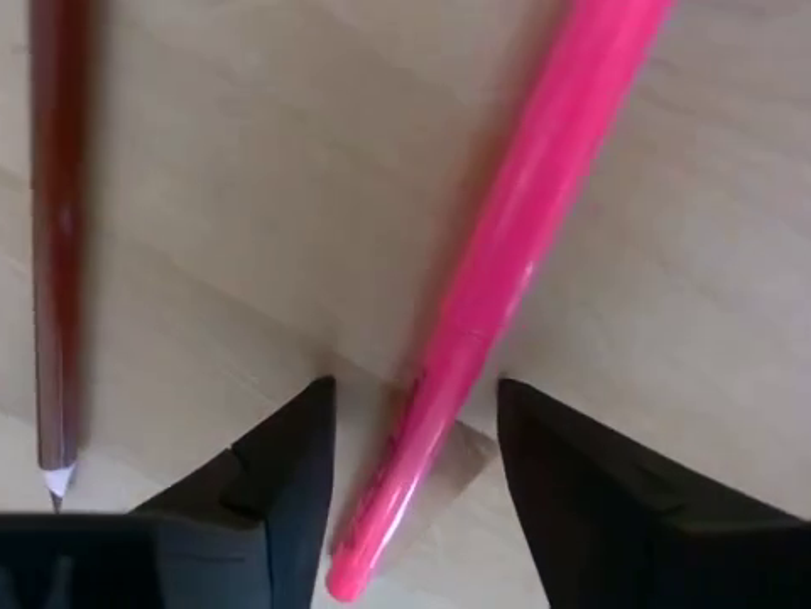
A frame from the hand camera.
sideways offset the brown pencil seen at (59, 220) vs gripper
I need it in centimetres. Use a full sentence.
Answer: Laterally, the brown pencil seen at (59, 220) lies away from the gripper tips by 6.2 centimetres left.
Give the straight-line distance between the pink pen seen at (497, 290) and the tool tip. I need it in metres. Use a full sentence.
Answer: The gap from the gripper tips to the pink pen seen at (497, 290) is around 0.034 metres.
